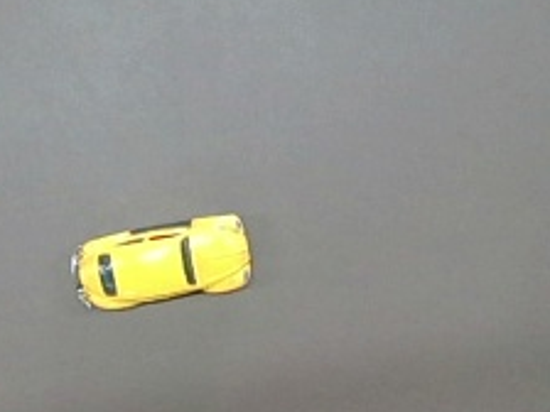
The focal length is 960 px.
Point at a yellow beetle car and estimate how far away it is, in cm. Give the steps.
Position in the image: (153, 263)
Opposite edges: (72, 276), (249, 249)
Span in pixels = √((249 - 72)² + (276 - 249)²) = 179 px
Physical span ≈ 11.1 cm
Distance = focal length × physical span / span in pixels = 960 × 11.1 / 179 = 59.5 cm
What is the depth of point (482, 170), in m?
0.59
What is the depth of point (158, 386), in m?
0.61
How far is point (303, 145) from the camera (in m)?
0.60
